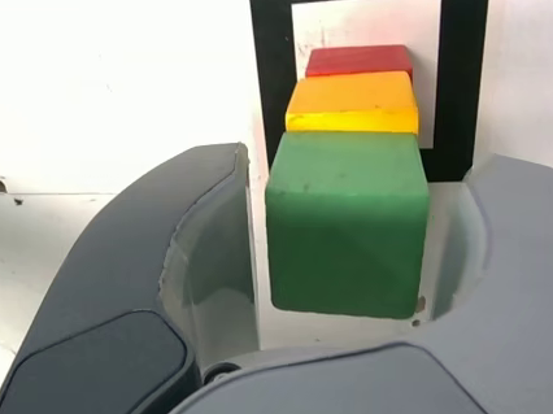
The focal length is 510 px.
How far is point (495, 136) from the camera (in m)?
0.228
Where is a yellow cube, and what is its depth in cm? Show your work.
Location: (356, 103)
Edges: (291, 99), (416, 103)
Apparent size = √((416 - 291)² + (103 - 99)²) = 125 px
Real size ≈ 4.0 cm
Depth = focal length · real size / apparent size = 510 · 4.0 / 125 = 16.3 cm
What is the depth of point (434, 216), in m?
0.253
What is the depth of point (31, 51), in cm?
25.3
